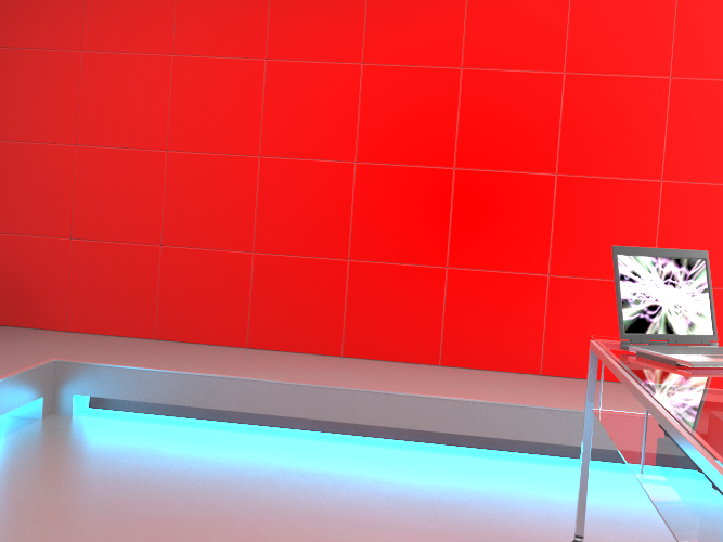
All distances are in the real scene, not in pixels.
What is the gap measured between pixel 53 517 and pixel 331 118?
258cm

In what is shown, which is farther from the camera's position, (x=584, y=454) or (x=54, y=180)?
(x=54, y=180)

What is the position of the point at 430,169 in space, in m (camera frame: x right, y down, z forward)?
(0.35, -0.51, 4.84)

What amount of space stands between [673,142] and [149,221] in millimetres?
2669

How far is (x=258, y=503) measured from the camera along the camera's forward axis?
3.29 m

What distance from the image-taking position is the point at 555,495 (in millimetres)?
3676

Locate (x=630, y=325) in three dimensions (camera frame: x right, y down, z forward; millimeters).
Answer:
(735, 149, 2682)

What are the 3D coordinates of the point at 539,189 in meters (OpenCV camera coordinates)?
(0.88, -0.41, 4.80)

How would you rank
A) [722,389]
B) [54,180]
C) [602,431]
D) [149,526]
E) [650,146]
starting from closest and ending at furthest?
[722,389], [149,526], [602,431], [650,146], [54,180]

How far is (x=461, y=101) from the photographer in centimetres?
481

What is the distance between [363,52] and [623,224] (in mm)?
1546

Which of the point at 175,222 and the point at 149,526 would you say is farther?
the point at 175,222

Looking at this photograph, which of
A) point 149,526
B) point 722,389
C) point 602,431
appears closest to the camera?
point 722,389

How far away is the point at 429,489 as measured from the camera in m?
3.62

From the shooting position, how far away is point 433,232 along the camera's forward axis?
4866 mm

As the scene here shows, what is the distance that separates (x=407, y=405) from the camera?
412cm

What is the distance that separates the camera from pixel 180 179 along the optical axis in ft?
16.3

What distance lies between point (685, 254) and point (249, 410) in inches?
82.3

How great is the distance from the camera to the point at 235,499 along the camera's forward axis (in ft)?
10.9

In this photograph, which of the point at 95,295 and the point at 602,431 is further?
the point at 95,295

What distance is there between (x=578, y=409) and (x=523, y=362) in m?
0.81

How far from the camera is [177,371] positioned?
4.22 meters

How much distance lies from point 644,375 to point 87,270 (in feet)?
11.5
